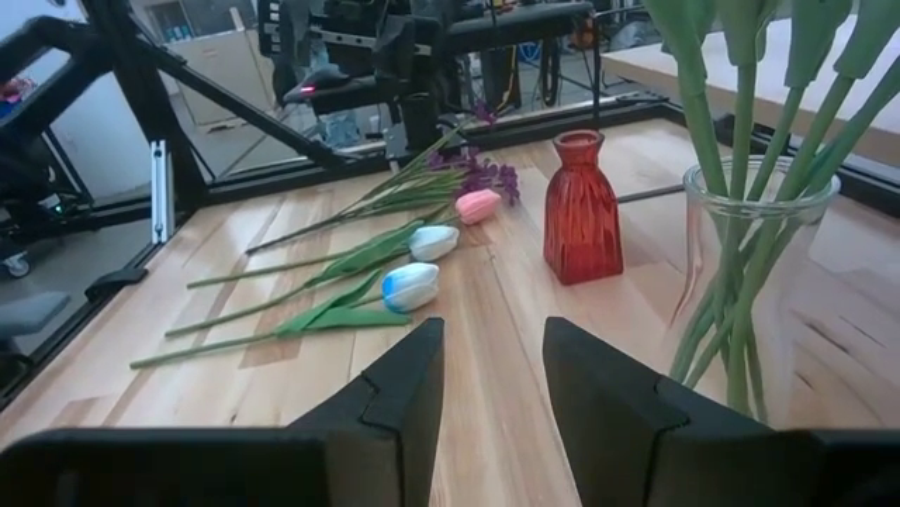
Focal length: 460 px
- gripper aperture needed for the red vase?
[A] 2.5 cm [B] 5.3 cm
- B
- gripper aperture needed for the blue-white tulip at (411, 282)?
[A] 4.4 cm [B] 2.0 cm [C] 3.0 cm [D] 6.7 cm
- A
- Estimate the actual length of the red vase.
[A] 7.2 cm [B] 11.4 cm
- B
